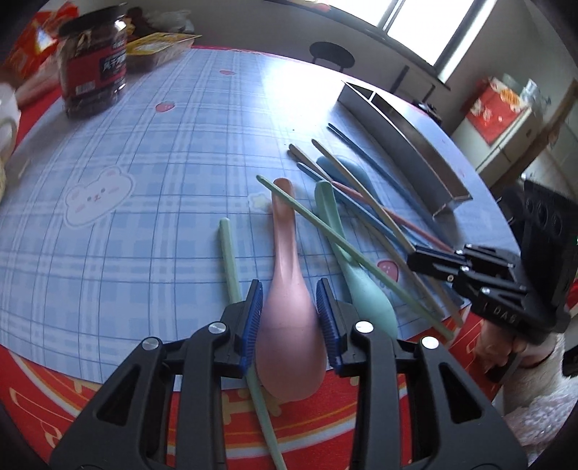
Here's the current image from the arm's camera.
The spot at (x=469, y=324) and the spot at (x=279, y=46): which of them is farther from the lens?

spot at (x=279, y=46)

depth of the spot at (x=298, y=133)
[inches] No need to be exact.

9

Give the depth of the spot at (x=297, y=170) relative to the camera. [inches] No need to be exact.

8

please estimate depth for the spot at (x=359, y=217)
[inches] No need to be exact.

8

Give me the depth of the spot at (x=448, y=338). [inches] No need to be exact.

6

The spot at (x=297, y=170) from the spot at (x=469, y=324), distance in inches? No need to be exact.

10

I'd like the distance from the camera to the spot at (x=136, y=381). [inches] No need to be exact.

2

